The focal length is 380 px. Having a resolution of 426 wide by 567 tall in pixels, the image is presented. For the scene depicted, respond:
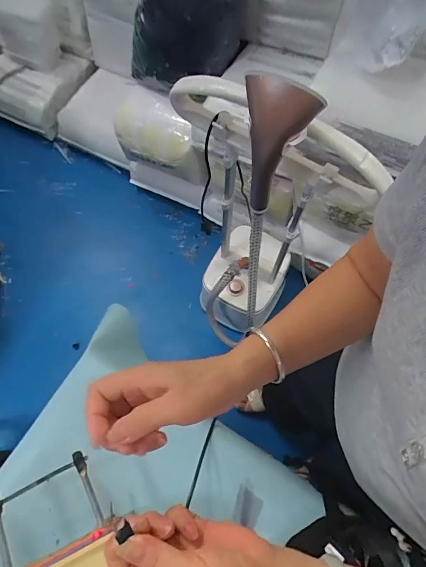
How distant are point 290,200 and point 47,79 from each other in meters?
0.89

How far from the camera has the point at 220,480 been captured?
564mm

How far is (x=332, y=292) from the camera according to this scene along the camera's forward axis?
0.38 metres

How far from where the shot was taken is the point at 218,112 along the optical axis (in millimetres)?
699

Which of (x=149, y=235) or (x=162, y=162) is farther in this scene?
(x=149, y=235)

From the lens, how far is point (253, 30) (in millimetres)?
1004

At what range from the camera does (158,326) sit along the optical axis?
123.0 centimetres

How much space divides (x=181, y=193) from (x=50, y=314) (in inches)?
25.52

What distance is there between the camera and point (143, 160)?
1.25 m

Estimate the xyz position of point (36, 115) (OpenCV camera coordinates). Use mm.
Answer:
(-626, -596, 1337)

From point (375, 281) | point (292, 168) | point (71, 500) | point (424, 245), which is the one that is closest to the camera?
point (424, 245)

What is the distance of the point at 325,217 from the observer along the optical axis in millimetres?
1061

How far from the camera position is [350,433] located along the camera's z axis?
0.42m

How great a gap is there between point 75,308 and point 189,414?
1.17 meters

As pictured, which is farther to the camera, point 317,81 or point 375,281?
point 317,81

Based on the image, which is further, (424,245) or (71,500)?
(71,500)

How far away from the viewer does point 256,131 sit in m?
0.58

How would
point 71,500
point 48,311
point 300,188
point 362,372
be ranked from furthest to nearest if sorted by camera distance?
1. point 48,311
2. point 300,188
3. point 71,500
4. point 362,372

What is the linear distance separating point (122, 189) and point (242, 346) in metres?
1.22

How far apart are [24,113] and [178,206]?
620 millimetres

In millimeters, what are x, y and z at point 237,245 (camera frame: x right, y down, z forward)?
(77, -120, 1195)

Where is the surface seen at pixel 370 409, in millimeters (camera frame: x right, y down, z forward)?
(169, 135, 406)

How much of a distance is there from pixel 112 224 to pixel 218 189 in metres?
0.42
